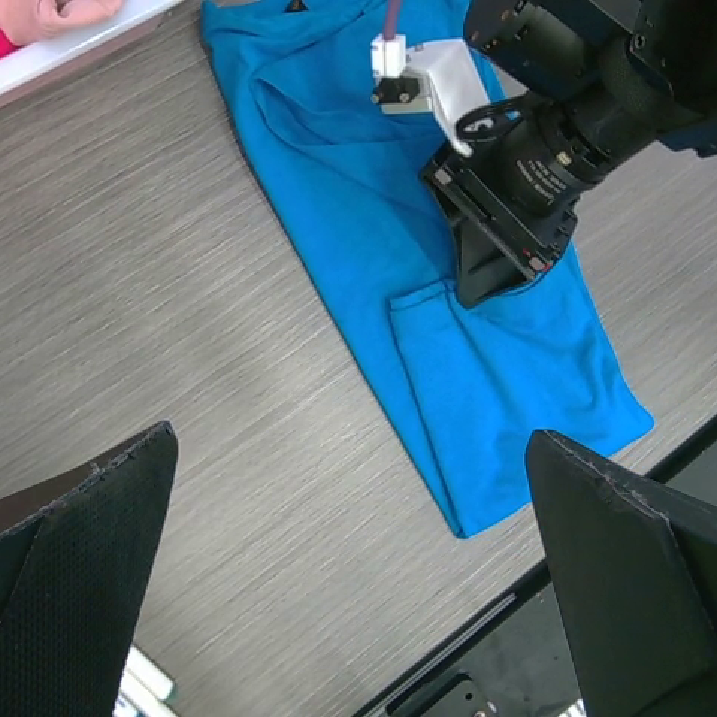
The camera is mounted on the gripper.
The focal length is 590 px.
remaining stroke from the gripper tips to the cloth seen at (465,381): 7.6 in.
the cloth seen at (465,381) offset left or right of the fingertips: 3.1 in right.
